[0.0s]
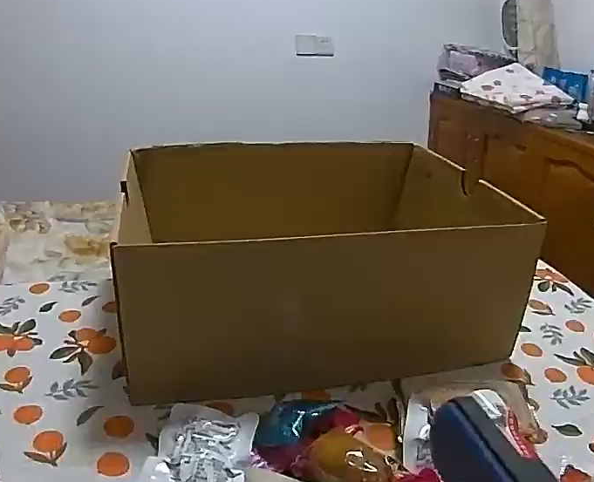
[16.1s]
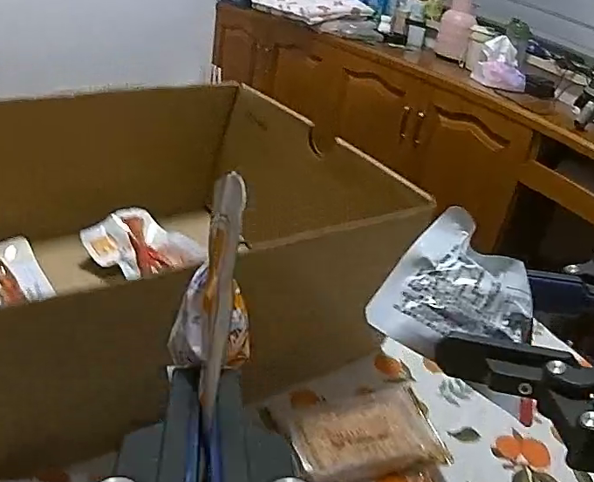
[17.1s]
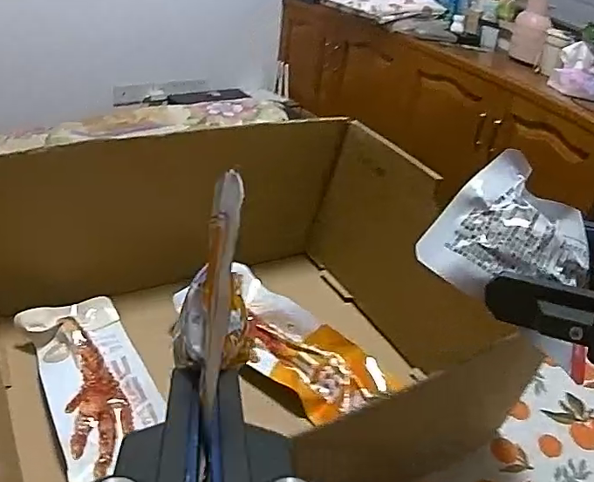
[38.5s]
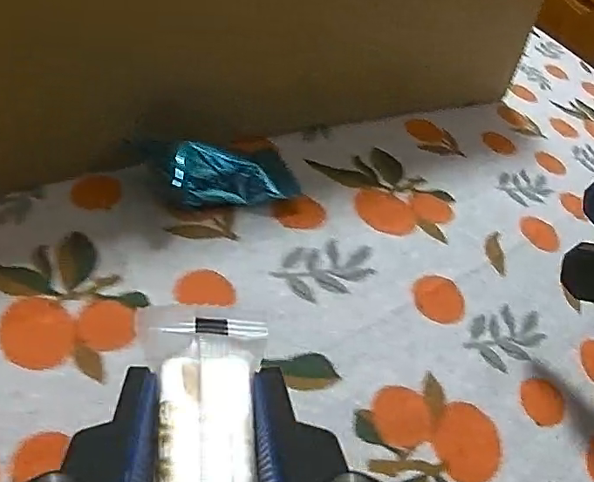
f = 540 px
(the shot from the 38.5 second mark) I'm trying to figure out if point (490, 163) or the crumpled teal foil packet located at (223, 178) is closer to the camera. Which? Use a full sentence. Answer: The nearer to the camera, of point (490, 163) and the crumpled teal foil packet located at (223, 178), is the crumpled teal foil packet located at (223, 178).
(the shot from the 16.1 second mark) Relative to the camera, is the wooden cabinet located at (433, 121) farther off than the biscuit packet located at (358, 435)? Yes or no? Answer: Yes
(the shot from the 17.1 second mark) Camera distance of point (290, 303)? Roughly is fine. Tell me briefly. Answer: The z-distance from the camera to point (290, 303) is 37 centimetres.
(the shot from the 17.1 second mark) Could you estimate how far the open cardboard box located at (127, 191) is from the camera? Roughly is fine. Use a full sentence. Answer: From where the picture was taken, the open cardboard box located at (127, 191) is about 35 centimetres away.
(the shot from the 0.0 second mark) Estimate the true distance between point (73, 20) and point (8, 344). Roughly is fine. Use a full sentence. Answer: Measured in 3D, the distance from point (73, 20) to point (8, 344) is 188 centimetres.
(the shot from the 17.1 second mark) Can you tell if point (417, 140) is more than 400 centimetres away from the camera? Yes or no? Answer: No
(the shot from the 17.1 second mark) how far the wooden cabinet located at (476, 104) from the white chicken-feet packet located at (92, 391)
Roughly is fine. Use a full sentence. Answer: Measured point to point, the wooden cabinet located at (476, 104) and the white chicken-feet packet located at (92, 391) are 149 centimetres apart.
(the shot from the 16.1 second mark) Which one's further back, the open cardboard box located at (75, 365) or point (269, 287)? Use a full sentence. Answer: Of the open cardboard box located at (75, 365) and point (269, 287), the one sitting further away is point (269, 287).
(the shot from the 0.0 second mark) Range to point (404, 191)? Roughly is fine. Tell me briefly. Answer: Measured from the camera, point (404, 191) is 58 centimetres away.
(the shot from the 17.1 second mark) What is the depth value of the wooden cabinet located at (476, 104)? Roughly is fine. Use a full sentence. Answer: Seen from the camera, the wooden cabinet located at (476, 104) lies at a depth of 153 centimetres.
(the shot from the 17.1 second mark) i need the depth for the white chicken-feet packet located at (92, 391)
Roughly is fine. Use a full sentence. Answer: The white chicken-feet packet located at (92, 391) appears at a camera distance of 29 centimetres.
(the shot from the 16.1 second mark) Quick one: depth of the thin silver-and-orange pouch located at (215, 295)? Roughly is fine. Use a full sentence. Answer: The thin silver-and-orange pouch located at (215, 295) sits 11 centimetres from the camera.
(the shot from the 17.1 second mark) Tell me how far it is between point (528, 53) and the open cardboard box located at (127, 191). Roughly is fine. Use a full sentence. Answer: Going straight from point (528, 53) to the open cardboard box located at (127, 191) covers 163 centimetres.
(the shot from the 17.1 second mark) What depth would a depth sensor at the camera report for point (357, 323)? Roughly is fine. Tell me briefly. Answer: Measured from the camera, point (357, 323) is 40 centimetres away.
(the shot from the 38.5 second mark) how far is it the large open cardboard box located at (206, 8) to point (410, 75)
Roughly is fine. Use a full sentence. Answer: Measured in 3D, the distance from the large open cardboard box located at (206, 8) to point (410, 75) is 12 centimetres.
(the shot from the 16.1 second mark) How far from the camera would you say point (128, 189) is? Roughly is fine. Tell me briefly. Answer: The camera is separated from point (128, 189) by 45 centimetres.
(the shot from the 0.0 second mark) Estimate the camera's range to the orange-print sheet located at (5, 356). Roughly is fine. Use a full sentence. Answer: The range from the camera to the orange-print sheet located at (5, 356) is 38 centimetres.
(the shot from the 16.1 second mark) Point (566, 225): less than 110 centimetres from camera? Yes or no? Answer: No
